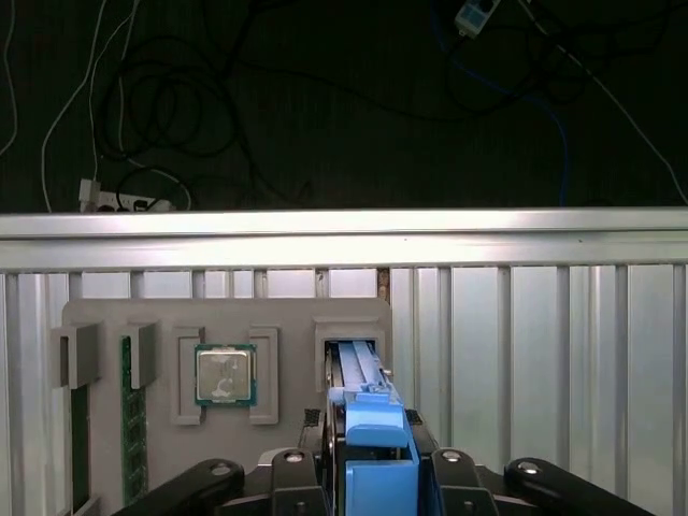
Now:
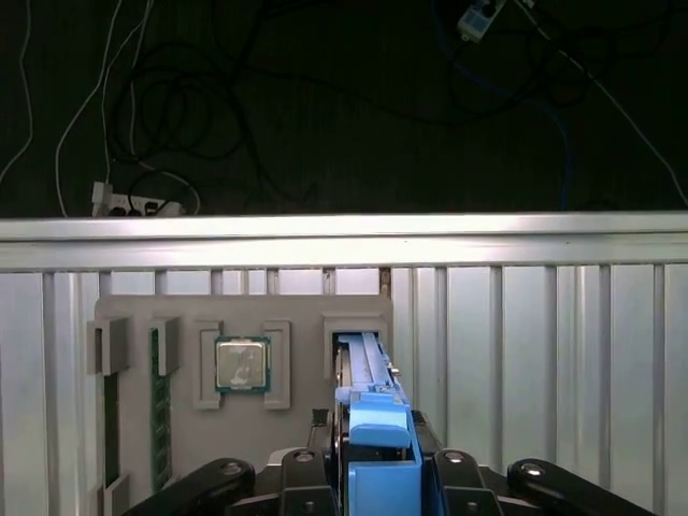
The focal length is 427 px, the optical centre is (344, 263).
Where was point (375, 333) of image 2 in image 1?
[371, 340]
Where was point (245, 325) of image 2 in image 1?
[228, 331]
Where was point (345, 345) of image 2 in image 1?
[339, 355]
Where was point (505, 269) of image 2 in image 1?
[514, 269]
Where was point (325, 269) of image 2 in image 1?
[317, 269]
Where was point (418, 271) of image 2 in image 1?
[419, 272]
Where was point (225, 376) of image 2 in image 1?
[206, 388]
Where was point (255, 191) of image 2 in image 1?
[247, 189]
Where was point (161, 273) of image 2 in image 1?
[138, 274]
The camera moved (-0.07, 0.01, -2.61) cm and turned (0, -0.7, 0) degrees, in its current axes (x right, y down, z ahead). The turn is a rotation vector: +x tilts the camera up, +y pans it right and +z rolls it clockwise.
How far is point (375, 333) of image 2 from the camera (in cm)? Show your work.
Same point in image 1: (371, 340)
Lens distortion: small
Corrected for the turn = (371, 340) rotated by (0, 0.7, 0) degrees = (376, 340)
Disparity in y = 340 - 333 = 7 px, too small to triangulate
Estimated depth: about 26.7 cm
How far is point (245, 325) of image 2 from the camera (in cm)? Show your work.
Same point in image 1: (228, 331)
Lens distortion: small
Corrected for the turn = (228, 331) rotated by (0, 0.7, 0) degrees = (234, 331)
Disparity in x = 234 - 245 = -11 px
Pixels from centre = 234 - 344 = -110 px
Depth = (focal length * move right - pixels from centre * move ahead) / disparity = (427 * (-0.07) - (-110) * (-2.61)) / (-11) = (-29.89 - 287.1) / (-11) = -316.99 / (-11) = 28.8 cm
